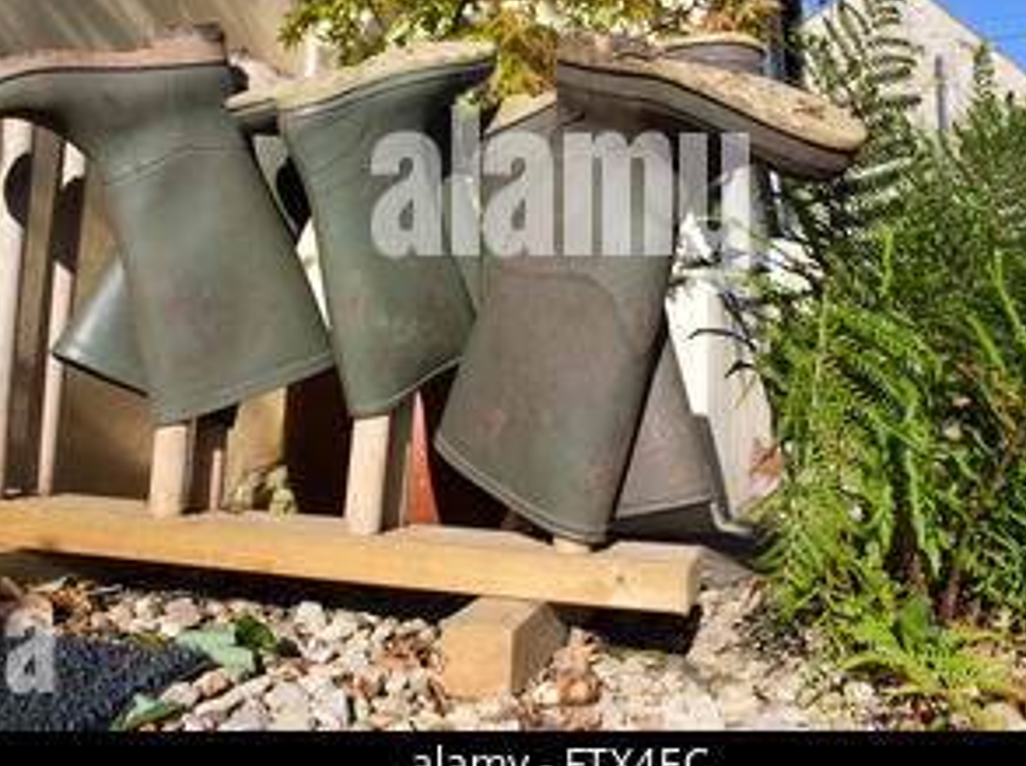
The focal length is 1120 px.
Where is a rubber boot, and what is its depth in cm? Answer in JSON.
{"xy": [667, 389], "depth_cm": 94.8}
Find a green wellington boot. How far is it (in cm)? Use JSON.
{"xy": [597, 292], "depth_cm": 90.9}
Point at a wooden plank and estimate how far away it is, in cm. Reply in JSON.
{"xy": [323, 550], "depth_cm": 95.4}
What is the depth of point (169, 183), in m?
1.06
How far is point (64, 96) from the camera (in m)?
1.04
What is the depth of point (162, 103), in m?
1.06
